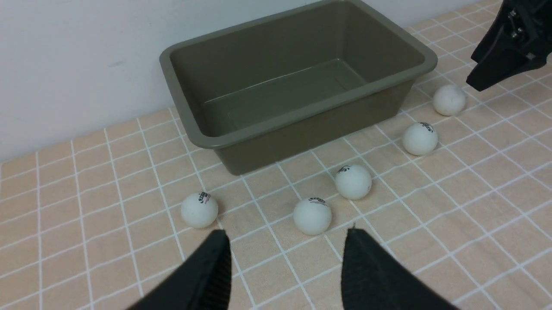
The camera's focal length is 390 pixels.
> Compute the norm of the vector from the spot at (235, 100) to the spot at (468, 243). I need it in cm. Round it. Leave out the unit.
37
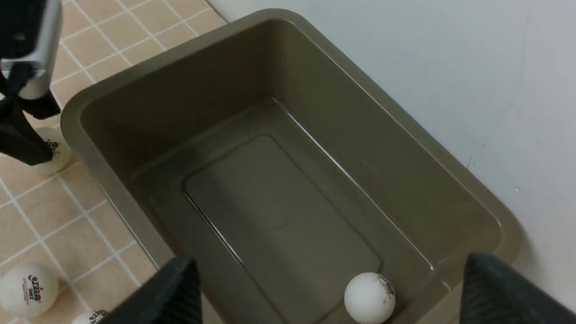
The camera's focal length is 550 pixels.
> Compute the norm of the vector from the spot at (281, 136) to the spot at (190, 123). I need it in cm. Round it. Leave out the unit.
9
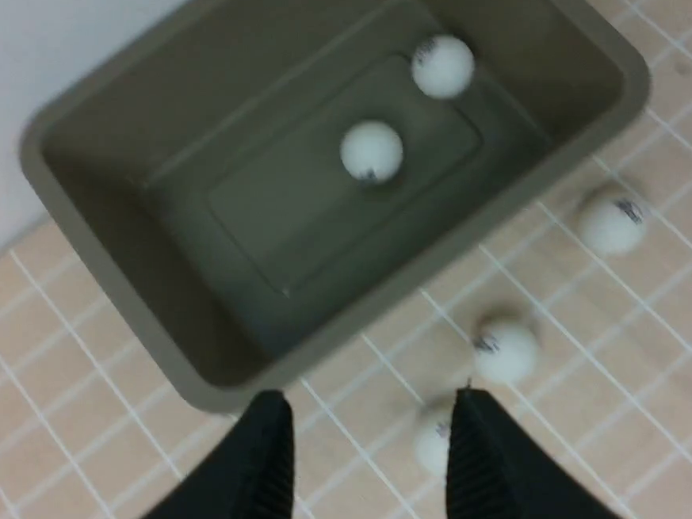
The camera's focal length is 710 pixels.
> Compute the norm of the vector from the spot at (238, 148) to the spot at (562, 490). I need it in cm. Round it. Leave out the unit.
43
